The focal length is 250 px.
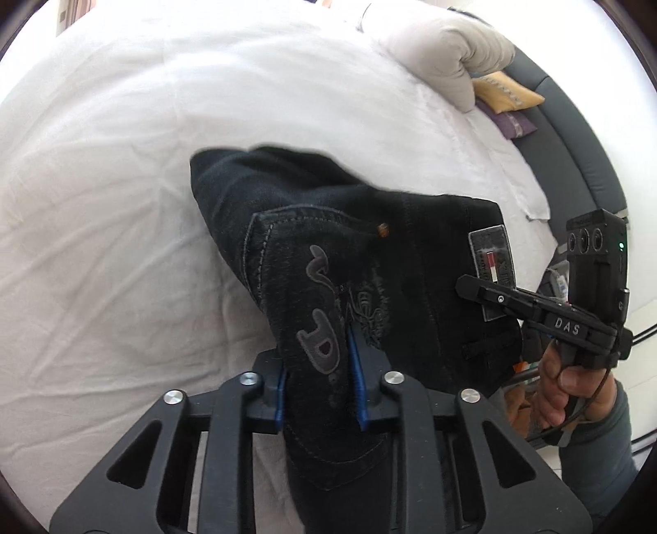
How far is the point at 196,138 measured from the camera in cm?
19.2

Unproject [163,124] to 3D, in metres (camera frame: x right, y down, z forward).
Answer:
(-0.154, -0.138, 0.178)

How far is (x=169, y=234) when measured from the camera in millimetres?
158

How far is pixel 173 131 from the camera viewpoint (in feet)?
0.596

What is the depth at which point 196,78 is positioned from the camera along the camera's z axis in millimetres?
219

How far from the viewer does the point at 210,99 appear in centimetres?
21.7

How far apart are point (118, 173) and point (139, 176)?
0.022m

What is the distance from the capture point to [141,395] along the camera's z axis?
0.116 m

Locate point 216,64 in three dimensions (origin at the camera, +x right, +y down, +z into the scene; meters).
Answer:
(-0.151, -0.285, 0.246)

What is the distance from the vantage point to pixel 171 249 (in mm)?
156

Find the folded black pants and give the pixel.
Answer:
[410,262]

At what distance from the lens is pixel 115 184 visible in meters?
0.141

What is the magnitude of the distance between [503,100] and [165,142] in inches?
62.58
